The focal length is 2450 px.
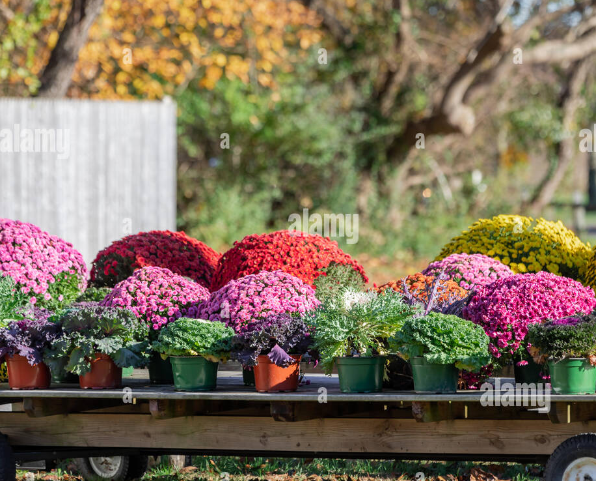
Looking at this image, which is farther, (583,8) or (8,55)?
(583,8)

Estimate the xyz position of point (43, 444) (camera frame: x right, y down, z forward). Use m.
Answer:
(-1.49, 1.19, 14.39)

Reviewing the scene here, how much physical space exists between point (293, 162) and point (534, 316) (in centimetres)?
2997

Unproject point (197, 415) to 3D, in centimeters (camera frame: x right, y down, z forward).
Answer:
(-56, 98, 1368)

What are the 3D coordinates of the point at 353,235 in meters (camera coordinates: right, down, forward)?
(0.96, -0.08, 42.34)

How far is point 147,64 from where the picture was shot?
125 ft

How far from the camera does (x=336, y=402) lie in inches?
514

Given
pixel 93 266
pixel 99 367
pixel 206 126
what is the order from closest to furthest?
pixel 99 367
pixel 93 266
pixel 206 126

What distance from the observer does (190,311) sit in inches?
563

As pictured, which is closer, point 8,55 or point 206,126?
point 8,55

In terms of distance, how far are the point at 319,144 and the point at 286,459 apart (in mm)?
24687

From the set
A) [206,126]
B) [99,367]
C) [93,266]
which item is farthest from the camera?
[206,126]

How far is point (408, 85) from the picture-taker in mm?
45189

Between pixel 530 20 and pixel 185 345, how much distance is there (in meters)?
28.6

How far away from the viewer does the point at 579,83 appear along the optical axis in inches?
1784

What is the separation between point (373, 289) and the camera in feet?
49.0

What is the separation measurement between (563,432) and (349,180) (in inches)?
1213

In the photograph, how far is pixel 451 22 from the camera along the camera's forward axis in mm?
45751

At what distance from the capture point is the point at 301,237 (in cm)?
1667

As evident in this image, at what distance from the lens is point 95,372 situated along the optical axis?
44.4ft

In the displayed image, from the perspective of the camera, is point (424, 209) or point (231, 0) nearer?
point (231, 0)

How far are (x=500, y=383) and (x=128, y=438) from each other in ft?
7.44

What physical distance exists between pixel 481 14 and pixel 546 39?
1.69 metres
